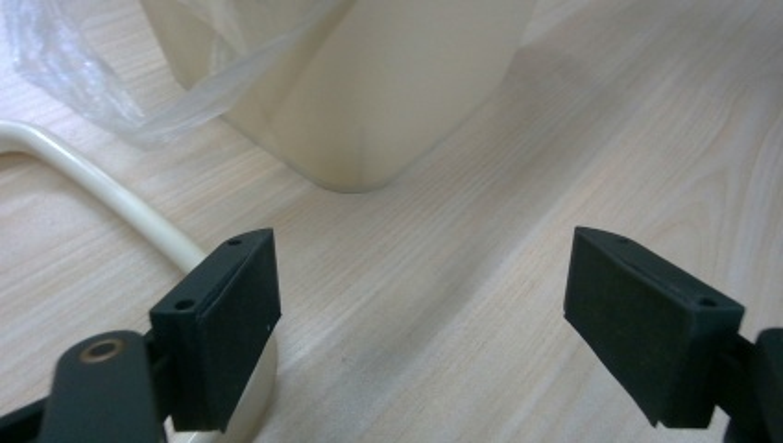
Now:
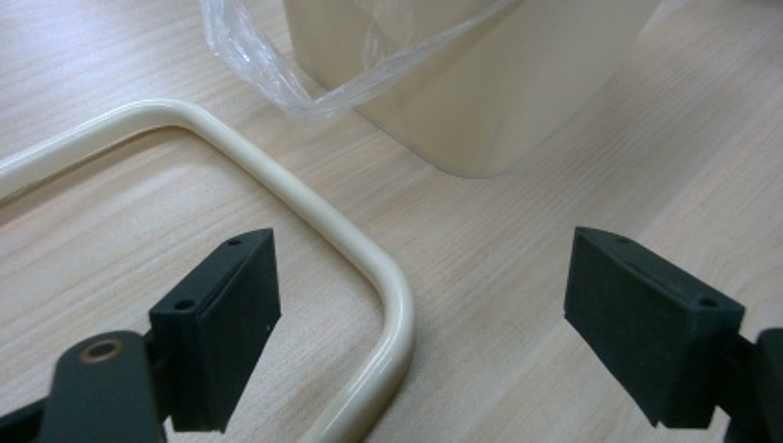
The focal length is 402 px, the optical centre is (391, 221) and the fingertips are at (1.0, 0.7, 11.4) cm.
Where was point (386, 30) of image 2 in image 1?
[232, 42]
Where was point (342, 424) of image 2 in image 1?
out of view
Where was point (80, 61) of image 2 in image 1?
out of view
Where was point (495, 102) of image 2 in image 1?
[351, 114]
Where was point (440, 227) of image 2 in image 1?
[312, 248]
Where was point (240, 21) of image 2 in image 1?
[60, 35]
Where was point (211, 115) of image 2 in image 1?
[57, 138]
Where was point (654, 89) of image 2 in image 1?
[543, 93]
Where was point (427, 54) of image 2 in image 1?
[261, 65]
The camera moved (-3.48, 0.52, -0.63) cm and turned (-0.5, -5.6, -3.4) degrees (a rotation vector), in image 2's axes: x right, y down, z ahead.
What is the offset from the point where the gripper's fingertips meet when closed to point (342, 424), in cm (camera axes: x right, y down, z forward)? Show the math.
Match in image 1: out of view, so can't triangulate
Depth: about 11.3 cm
Right of the camera = (x - centre x) * depth / focal length = (342 - 391) * 11.3 / 402 = -1.4 cm
Down from the camera = (y - centre y) * depth / focal length = (424 - 221) * 11.3 / 402 = 5.7 cm
From the fingertips = (right, down, depth) - fingertips = (-1.4, 5.7, 11.3) - (1.0, 0.7, 11.4) = (-2.4, 5.0, -0.1) cm
If I closed now, would that point be between the fingertips? no
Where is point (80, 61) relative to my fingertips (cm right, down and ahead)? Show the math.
Match in image 1: out of view, so can't triangulate
Depth: about 20.9 cm
Right of the camera: about -16.4 cm
Down from the camera: about -8.4 cm
From the fingertips = (right, down, depth) - fingertips = (-16.4, -8.4, 20.9) - (1.0, 0.7, 11.4) = (-17.4, -9.1, 9.5) cm
If I closed now, would that point be between the fingertips? no
